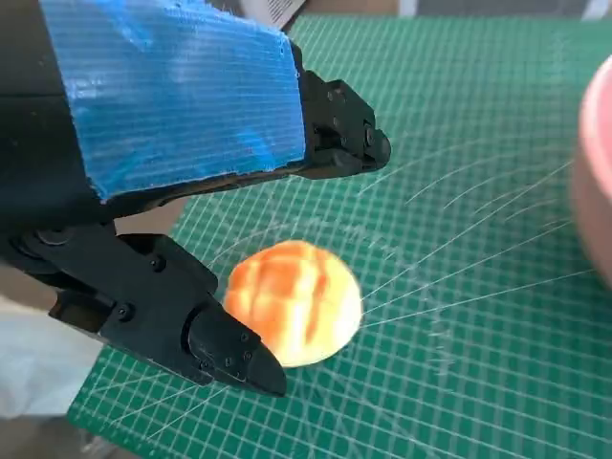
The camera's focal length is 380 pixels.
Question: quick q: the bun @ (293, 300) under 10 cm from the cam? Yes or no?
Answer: No

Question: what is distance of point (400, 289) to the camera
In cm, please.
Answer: Point (400, 289) sits about 23.3 cm away.

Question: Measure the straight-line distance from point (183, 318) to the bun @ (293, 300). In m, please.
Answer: approx 0.112 m

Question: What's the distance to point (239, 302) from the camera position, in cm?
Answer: It's 20.4 cm away.

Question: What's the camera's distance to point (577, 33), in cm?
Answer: I'd estimate 31.5 cm.

